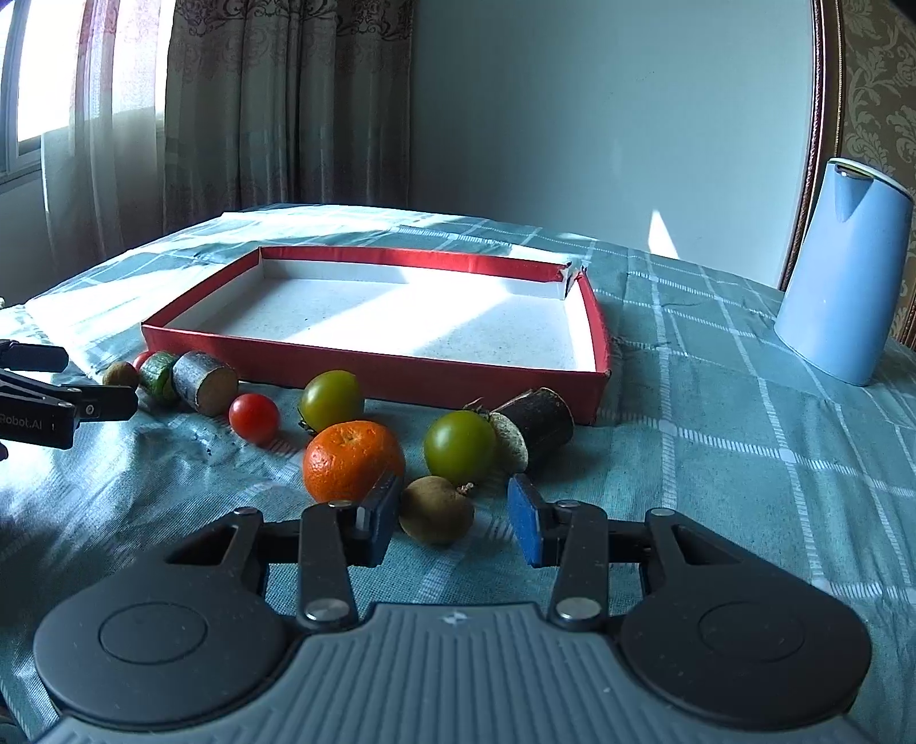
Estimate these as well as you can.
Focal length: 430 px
* **the red cherry tomato at x=252, y=411 observed depth (cm):** 20
* **the dark cut cylinder at x=532, y=424 width across (cm):** 4
* **viewer distance to the small brown fruit at x=437, y=513 (cm):** 14
* **the green tomato at x=459, y=445 → the small brown fruit at x=437, y=513 length (cm):** 5
